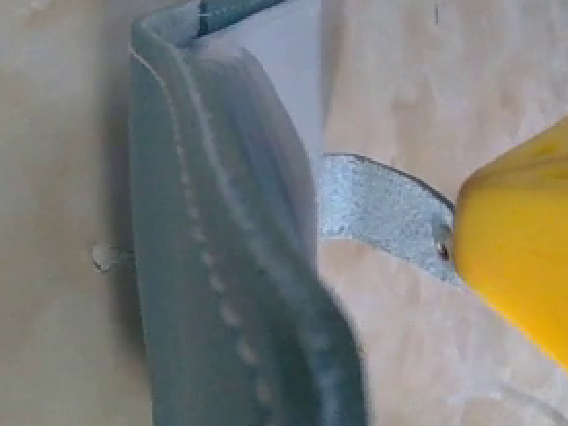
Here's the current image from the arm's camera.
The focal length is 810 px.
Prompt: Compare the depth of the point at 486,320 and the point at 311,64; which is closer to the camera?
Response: the point at 311,64

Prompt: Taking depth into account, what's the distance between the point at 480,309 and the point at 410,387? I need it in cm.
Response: 5.8 cm

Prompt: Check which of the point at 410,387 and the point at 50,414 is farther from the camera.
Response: the point at 410,387

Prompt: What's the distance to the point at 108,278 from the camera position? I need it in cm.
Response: 14.9 cm

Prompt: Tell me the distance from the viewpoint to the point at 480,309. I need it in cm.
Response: 29.0 cm

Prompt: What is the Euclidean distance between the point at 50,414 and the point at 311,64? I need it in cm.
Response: 8.1 cm

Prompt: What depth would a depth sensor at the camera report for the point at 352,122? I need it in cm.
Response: 22.3 cm

